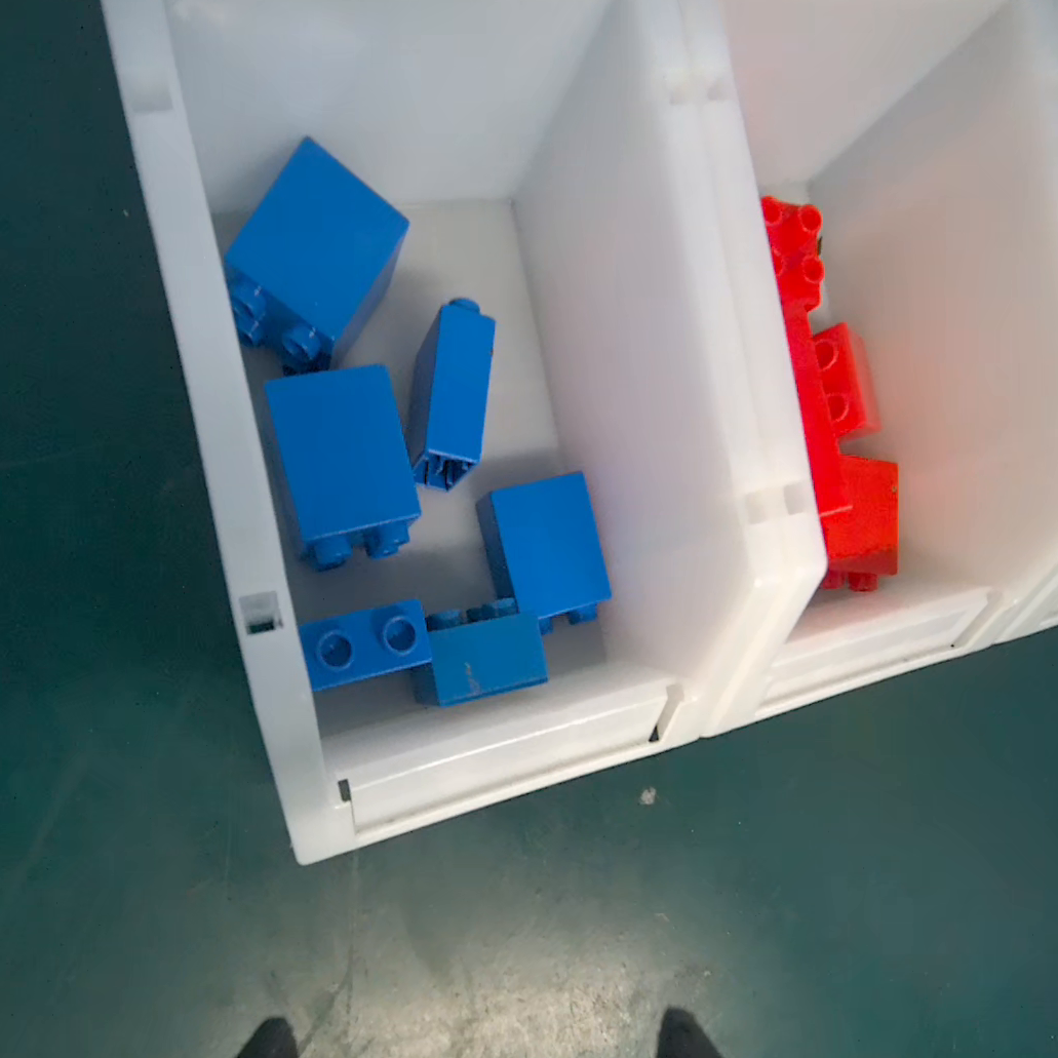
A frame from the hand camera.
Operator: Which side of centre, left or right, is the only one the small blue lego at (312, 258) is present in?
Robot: left
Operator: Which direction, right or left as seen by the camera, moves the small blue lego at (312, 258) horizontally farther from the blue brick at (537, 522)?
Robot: left
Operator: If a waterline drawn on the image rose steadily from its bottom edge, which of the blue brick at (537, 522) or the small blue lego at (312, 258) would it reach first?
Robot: the blue brick
